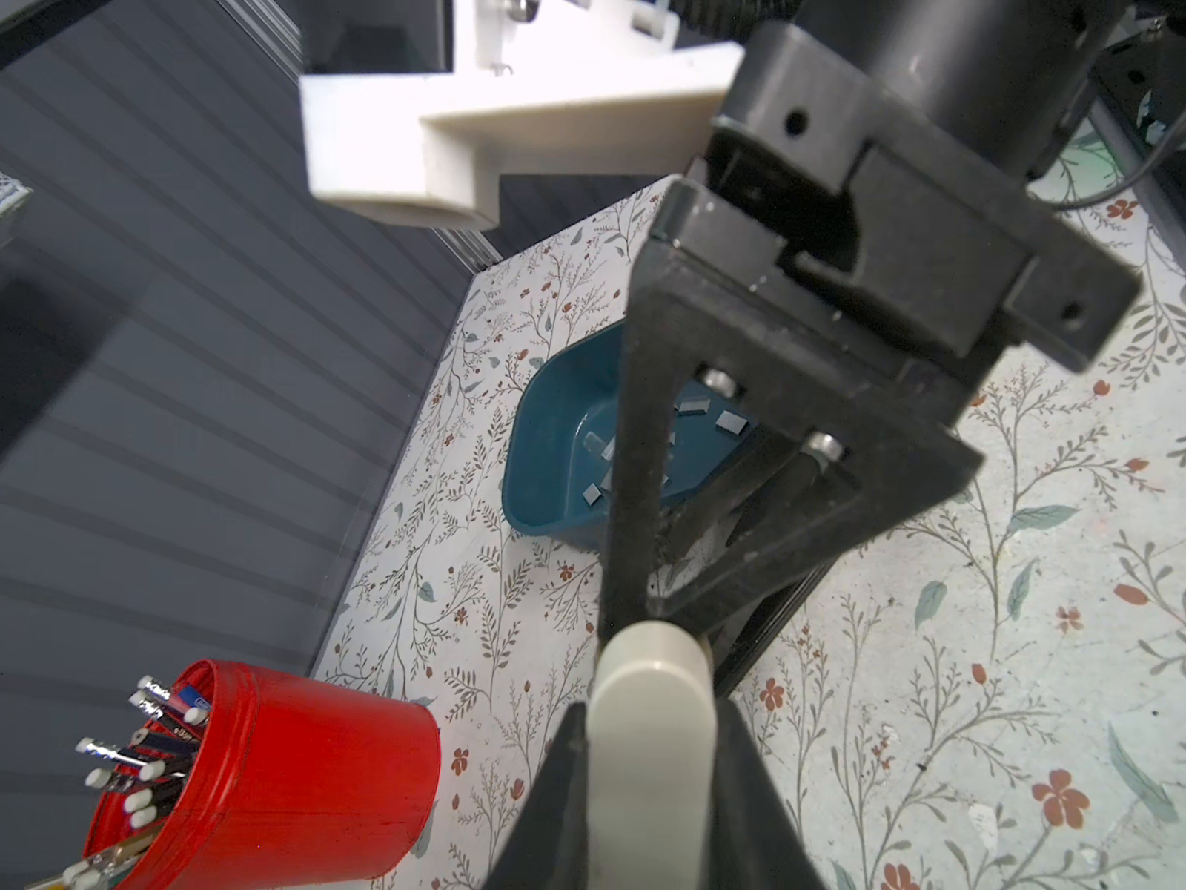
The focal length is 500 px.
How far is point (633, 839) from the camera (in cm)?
8.1
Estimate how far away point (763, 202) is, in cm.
8.2
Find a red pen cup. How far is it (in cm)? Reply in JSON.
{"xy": [308, 795], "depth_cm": 29.3}
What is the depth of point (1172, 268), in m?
0.274
